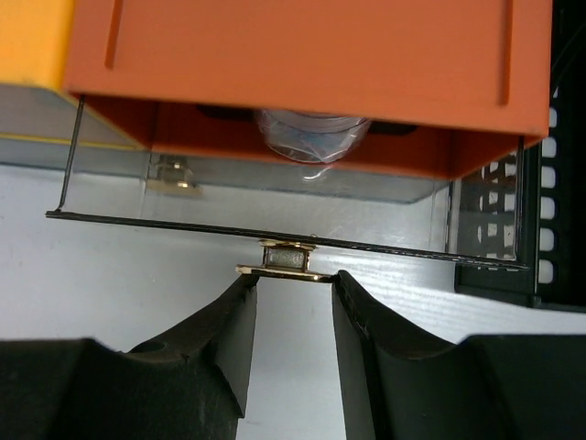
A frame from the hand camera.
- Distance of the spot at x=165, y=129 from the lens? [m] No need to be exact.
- 0.19 metres.
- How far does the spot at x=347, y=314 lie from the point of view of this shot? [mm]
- 102 millimetres.
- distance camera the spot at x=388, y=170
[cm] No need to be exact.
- 19 centimetres.
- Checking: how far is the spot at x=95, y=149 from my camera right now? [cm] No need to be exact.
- 20 centimetres.
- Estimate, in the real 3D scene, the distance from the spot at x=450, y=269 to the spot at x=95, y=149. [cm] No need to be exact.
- 25 centimetres.
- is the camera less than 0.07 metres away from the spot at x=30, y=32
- No.
